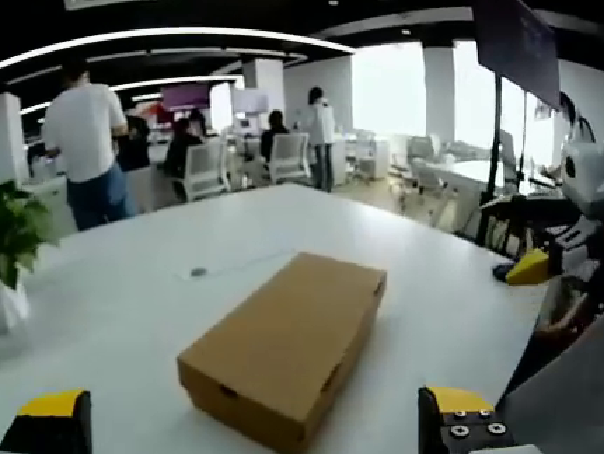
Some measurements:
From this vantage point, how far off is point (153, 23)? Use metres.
3.309 m
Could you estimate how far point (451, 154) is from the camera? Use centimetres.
405.6 cm
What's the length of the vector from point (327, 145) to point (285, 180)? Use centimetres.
94.8 cm
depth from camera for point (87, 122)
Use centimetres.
122.0 cm
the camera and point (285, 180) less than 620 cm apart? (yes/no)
Yes
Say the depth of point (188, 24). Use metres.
3.766 m
